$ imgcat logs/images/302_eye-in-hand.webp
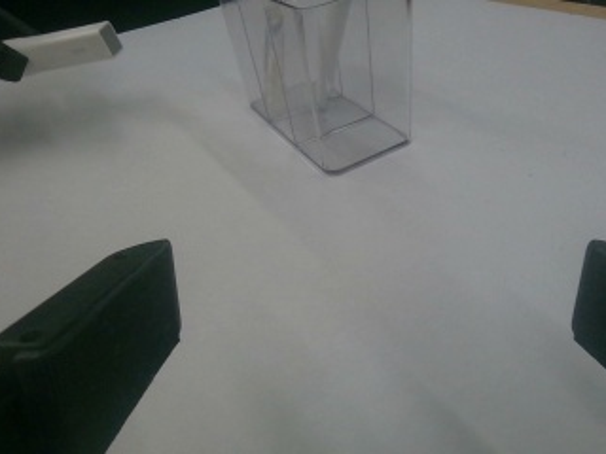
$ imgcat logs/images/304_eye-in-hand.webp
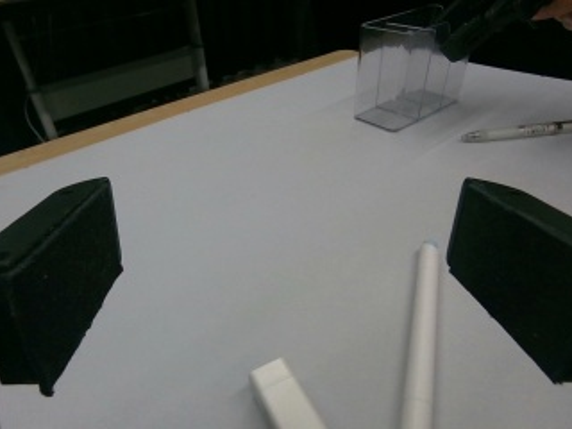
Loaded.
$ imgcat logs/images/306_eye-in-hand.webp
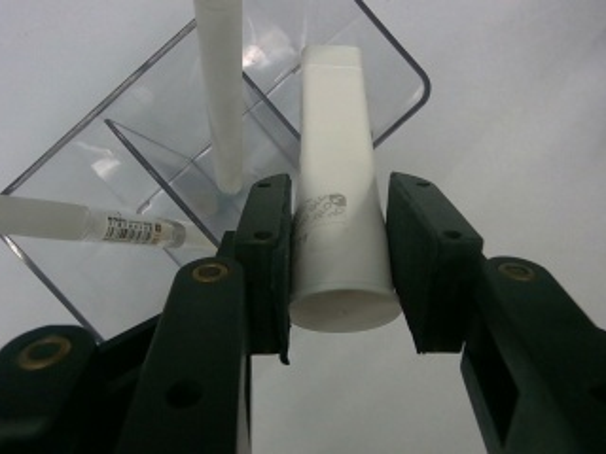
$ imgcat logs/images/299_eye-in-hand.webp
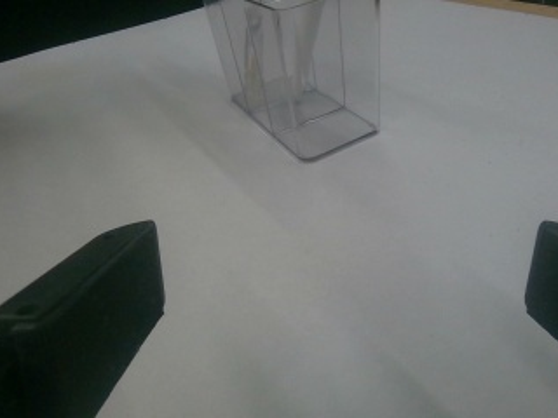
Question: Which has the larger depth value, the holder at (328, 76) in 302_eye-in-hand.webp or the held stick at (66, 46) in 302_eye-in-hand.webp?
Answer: The held stick.

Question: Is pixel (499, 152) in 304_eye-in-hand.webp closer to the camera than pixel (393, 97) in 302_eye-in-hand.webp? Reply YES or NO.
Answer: NO.

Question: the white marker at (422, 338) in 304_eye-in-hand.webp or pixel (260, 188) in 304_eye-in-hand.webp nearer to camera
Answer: The white marker at (422, 338) in 304_eye-in-hand.webp.

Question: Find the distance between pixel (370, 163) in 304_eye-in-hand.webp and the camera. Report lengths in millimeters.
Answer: 381 mm.

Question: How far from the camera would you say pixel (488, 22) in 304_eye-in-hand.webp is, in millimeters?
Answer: 366 mm.

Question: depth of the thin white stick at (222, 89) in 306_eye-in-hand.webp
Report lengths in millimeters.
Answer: 129 mm.

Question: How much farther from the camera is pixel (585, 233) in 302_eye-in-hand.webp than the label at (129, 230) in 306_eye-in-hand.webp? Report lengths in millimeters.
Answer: 23 mm.

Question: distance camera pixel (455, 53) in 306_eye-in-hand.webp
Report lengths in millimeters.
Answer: 218 mm.

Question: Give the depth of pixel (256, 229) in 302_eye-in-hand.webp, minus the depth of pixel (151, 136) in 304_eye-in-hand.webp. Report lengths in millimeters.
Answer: -244 mm.

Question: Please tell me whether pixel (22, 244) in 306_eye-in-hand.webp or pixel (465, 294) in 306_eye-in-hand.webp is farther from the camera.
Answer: Pixel (22, 244) in 306_eye-in-hand.webp.

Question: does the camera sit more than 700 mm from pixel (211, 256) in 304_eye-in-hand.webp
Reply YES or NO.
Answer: NO.

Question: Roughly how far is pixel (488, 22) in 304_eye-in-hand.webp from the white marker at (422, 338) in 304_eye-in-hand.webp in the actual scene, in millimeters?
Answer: 307 mm.

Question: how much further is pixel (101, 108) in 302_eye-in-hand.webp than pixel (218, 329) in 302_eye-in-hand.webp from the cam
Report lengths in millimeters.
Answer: 193 mm.

